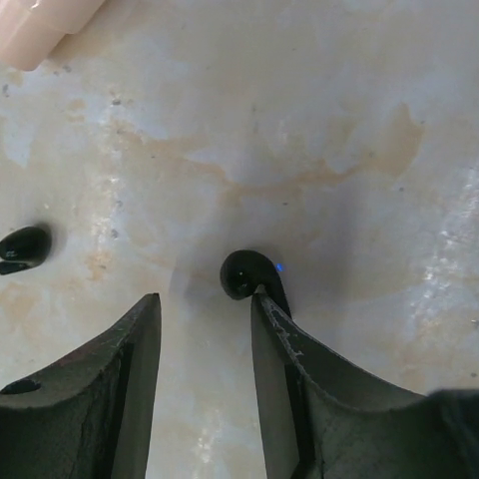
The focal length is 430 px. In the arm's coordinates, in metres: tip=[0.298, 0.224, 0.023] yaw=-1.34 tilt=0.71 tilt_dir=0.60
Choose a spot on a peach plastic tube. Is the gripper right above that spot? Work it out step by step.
Peach plastic tube: at (19, 27)
Where the gripper would land: (213, 293)
Error right in the image ~ -0.052 m
Error up in the image ~ 0.086 m
Image right, in the arm's axes = (cos(yaw), sin(yaw)) = (cos(-1.34), sin(-1.34)) = (0.229, -0.973)
Image up, in the arm's axes = (-sin(yaw), cos(yaw)) = (0.973, 0.229)
Move = error right * image right + error up * image up = -0.052 * (0.229, -0.973) + 0.086 * (0.973, 0.229) = (0.072, 0.070) m
Goal = tip + move = (0.298, 0.224) + (0.072, 0.070) = (0.370, 0.294) m
Length of the move = sqrt(0.072**2 + 0.070**2) = 0.100 m
Lined up (within 0.02 m)? 0.100 >= 0.02, so no
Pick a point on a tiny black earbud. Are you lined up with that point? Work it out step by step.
Tiny black earbud: at (25, 246)
Where the gripper would land: (213, 293)
Error right in the image ~ -0.072 m
Error up in the image ~ 0.015 m
Image right, in the arm's axes = (cos(yaw), sin(yaw)) = (cos(-1.34), sin(-1.34)) = (0.229, -0.973)
Image up, in the arm's axes = (-sin(yaw), cos(yaw)) = (0.973, 0.229)
Move = error right * image right + error up * image up = -0.072 * (0.229, -0.973) + 0.015 * (0.973, 0.229) = (-0.002, 0.073) m
Goal = tip + move = (0.298, 0.224) + (-0.002, 0.073) = (0.296, 0.297) m
Length of the move = sqrt((-0.002)**2 + 0.073**2) = 0.073 m
Lined up (within 0.02 m)? 0.073 >= 0.02, so no
